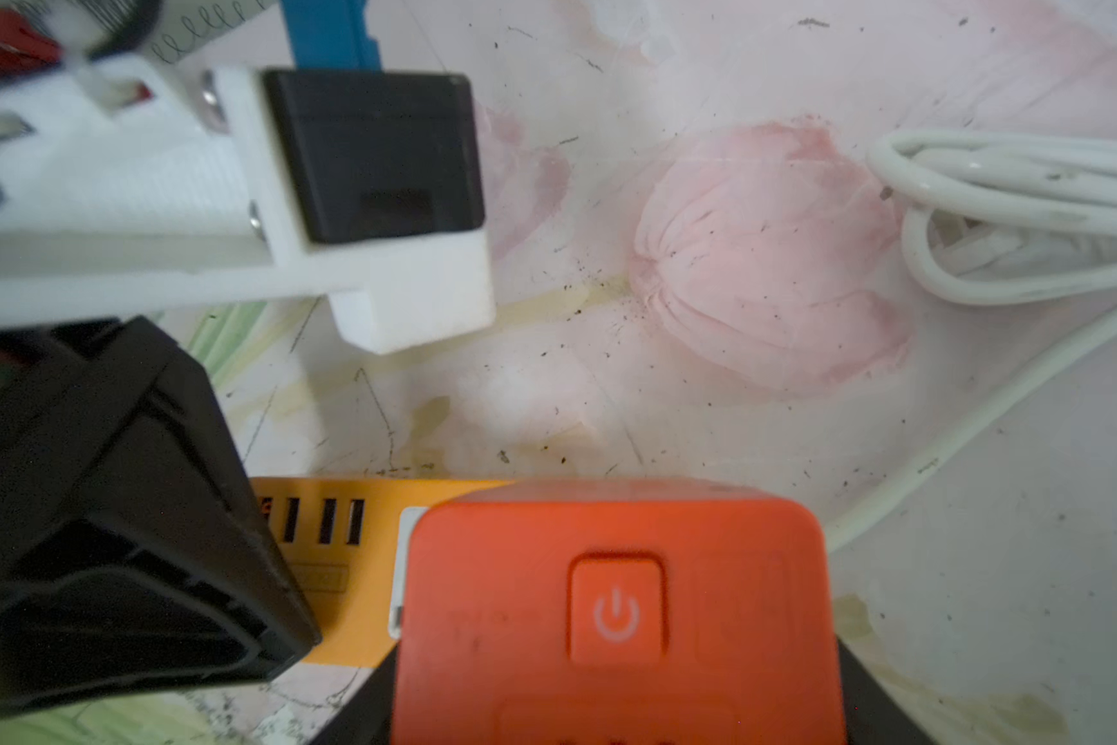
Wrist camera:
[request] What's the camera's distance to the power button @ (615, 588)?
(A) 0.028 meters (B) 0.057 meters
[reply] B
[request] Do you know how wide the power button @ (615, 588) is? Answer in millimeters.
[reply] 12 millimeters
